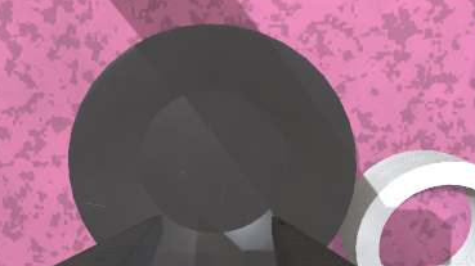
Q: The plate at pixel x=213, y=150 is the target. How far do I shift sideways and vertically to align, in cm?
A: Left 0.5 centimeters; up 3.0 centimeters
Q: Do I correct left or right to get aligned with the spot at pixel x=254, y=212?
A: Right
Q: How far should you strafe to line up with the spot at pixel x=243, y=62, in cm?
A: Right 1.5 centimeters
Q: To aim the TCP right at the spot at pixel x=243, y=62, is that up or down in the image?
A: Up
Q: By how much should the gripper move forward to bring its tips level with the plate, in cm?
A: Approximately 3.3 centimeters
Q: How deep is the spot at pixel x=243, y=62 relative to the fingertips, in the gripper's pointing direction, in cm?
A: Approximately 2.7 centimeters
